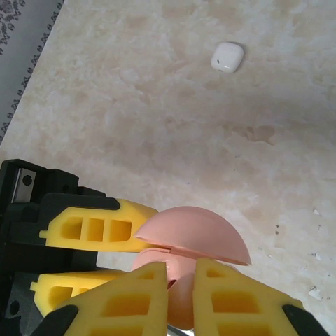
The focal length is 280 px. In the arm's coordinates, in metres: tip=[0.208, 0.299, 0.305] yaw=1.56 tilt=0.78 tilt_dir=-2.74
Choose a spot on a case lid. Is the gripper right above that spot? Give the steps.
Case lid: at (196, 231)
Where the gripper would land: (263, 250)
Offset right in the image ≈ 0.004 m
Offset up in the image ≈ 0.014 m
Image right, in the arm's axes = (cos(yaw), sin(yaw)) = (cos(1.56), sin(1.56)) = (0.011, 1.000)
Image up, in the arm's axes = (-sin(yaw), cos(yaw)) = (-1.000, 0.011)
Move = offset right × image right + offset up × image up = 0.004 × (0.011, 1.000) + 0.014 × (-1.000, 0.011) = (-0.014, 0.004) m
Target = tip + move = (0.208, 0.299) + (-0.014, 0.004) = (0.194, 0.303) m
Distance to move = √((-0.014)² + 0.004²) = 0.015 m
Lined up (within 0.02 m)? 0.015 < 0.02, so yes
